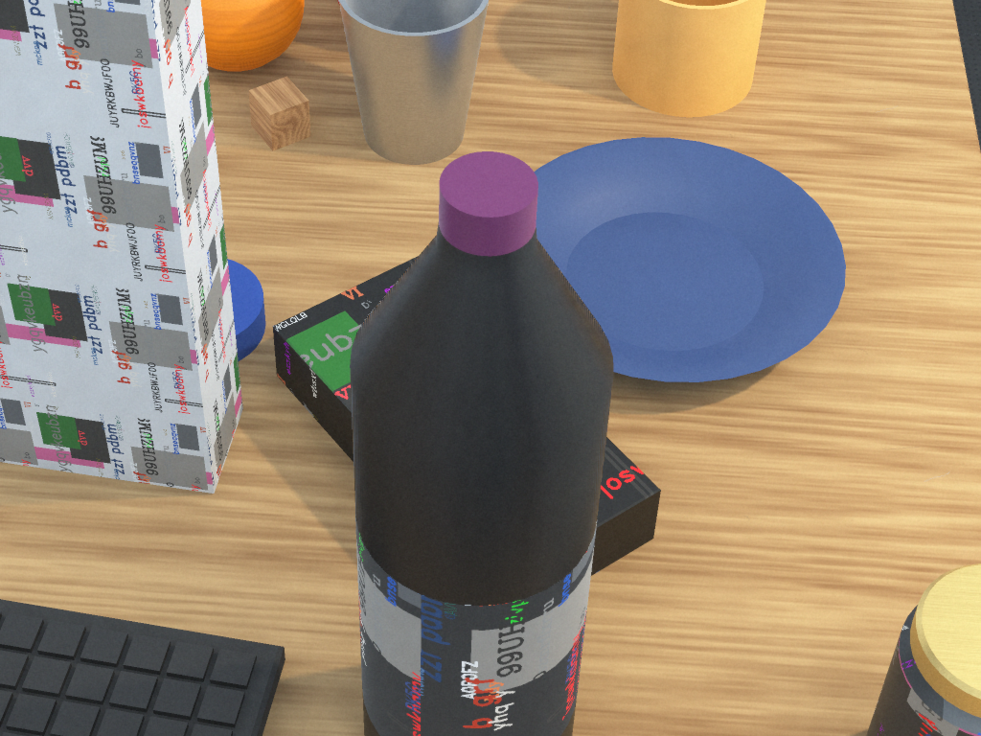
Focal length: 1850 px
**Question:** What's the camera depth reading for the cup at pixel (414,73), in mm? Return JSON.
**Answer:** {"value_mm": 978}

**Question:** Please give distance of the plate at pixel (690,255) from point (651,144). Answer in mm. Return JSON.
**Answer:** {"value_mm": 73}

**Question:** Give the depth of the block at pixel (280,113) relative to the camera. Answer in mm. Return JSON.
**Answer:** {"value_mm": 1024}

